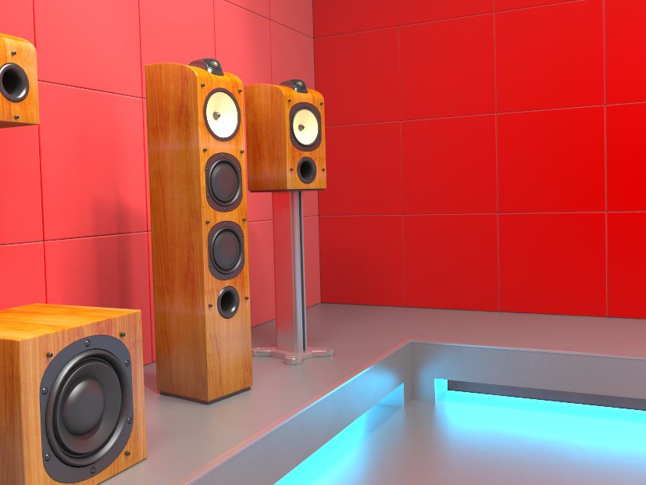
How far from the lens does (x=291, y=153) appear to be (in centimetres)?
252

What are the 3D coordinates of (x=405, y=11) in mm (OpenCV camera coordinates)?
(432, -1219, 3638)

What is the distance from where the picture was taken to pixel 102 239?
2374 mm

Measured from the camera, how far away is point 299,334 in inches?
104

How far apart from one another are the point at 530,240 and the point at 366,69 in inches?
49.2

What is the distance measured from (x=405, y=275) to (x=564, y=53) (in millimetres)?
1357

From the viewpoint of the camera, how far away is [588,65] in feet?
10.8

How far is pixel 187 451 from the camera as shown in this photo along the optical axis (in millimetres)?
1705

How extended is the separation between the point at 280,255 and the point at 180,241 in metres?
0.63

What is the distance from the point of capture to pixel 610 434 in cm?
249

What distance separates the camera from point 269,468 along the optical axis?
1.85m

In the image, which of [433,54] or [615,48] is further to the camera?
[433,54]

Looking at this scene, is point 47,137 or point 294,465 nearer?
point 294,465

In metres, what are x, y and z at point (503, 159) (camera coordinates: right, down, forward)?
(0.90, -0.41, 3.48)

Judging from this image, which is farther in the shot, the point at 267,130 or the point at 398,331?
the point at 398,331

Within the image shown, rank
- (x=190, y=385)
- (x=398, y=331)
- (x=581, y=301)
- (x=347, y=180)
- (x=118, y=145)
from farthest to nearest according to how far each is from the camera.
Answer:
(x=347, y=180) > (x=581, y=301) > (x=398, y=331) > (x=118, y=145) > (x=190, y=385)

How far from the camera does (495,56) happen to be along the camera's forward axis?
3462 millimetres

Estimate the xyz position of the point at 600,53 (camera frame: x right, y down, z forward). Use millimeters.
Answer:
(1293, -883, 3260)

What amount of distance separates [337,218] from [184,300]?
1.89 m

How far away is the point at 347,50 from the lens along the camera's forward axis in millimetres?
3792

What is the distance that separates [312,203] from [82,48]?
5.93 feet

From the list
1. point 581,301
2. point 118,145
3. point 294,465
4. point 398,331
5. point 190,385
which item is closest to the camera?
point 294,465

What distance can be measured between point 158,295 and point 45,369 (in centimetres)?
80
